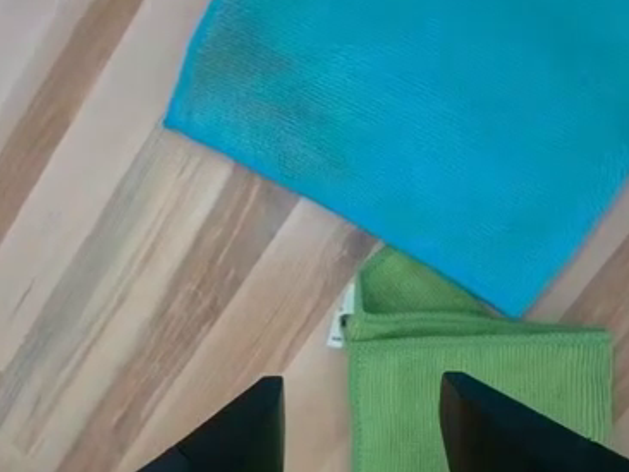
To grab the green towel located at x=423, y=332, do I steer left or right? right
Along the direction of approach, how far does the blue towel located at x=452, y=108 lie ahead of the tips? 6.6 in
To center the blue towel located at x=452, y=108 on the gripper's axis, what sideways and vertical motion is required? 2.2 in right / 2.1 in up
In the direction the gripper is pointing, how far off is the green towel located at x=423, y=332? 5.3 in
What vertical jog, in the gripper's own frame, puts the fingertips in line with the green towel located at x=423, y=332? 1.7 in down
